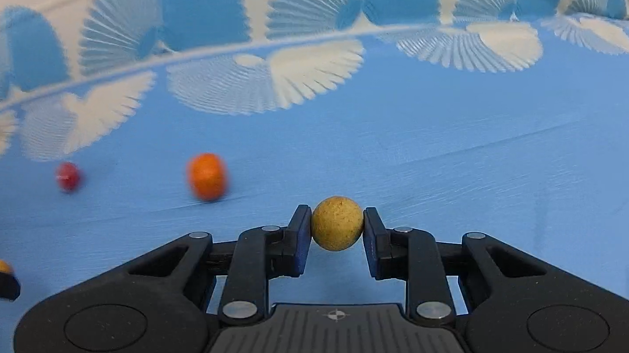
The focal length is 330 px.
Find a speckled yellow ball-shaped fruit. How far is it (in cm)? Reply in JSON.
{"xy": [338, 223], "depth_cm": 12.5}
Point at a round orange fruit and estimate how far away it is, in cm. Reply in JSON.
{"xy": [206, 176], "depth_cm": 23.0}
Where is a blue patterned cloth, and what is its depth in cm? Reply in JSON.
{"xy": [472, 150], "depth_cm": 26.8}
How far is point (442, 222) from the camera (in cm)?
21.5
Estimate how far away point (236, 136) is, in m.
0.304
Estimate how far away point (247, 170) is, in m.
0.269
